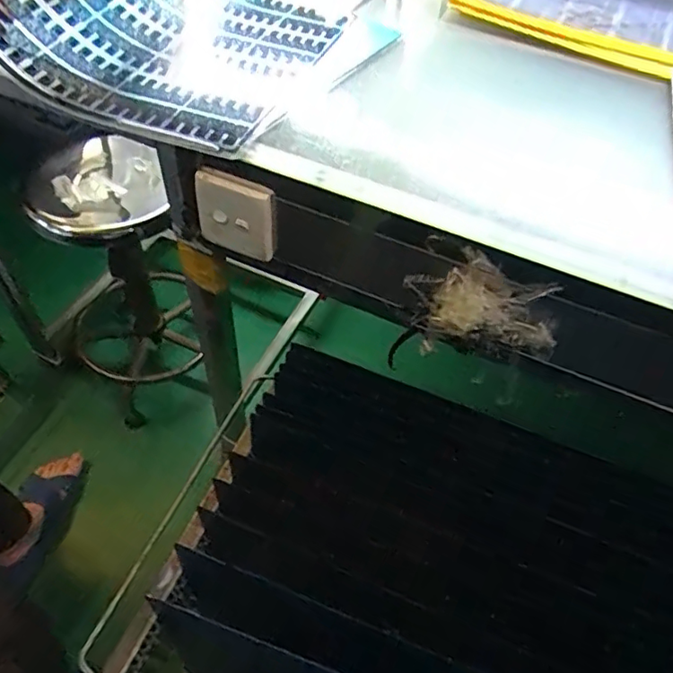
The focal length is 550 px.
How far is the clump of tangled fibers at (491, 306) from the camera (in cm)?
53.7
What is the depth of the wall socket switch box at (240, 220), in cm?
60.2
